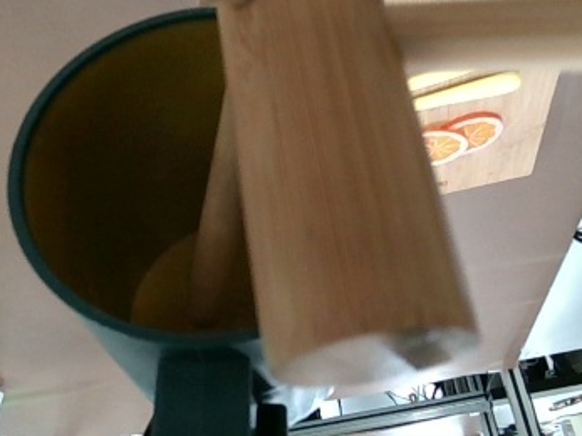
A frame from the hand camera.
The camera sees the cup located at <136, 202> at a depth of 0.176 metres.
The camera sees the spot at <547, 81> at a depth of 0.517 metres.
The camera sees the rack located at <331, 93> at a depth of 0.077 metres.
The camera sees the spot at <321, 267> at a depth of 0.069 metres.
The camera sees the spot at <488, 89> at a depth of 0.504 metres.
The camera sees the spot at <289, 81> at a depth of 0.079 metres.
